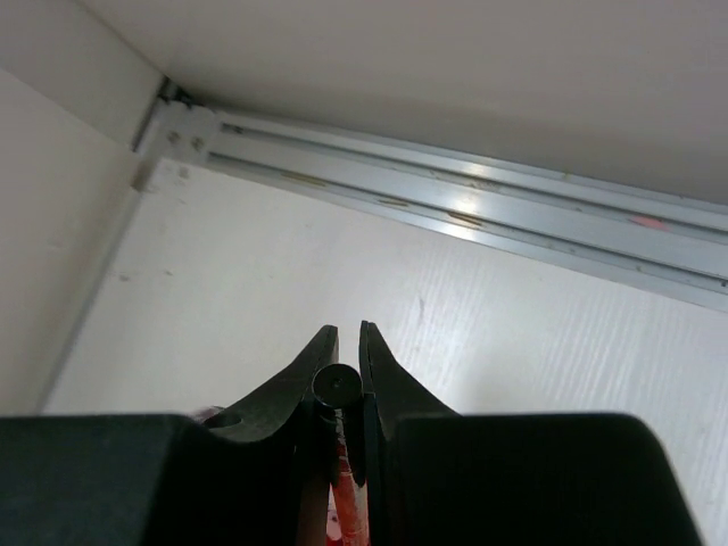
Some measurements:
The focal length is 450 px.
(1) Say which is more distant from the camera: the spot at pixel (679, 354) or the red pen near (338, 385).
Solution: The spot at pixel (679, 354).
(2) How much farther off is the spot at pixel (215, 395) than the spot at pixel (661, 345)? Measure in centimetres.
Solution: 7.4 cm.
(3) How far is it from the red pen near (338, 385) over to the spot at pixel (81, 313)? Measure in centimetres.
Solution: 39.0 cm.
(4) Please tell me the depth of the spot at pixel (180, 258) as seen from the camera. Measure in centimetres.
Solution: 36.9 cm.
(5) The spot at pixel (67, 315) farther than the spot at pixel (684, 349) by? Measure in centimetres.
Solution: 14.2 cm.
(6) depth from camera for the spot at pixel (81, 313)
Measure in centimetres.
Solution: 39.0 cm.
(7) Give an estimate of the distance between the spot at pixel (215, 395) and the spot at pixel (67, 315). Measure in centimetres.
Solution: 17.3 cm.
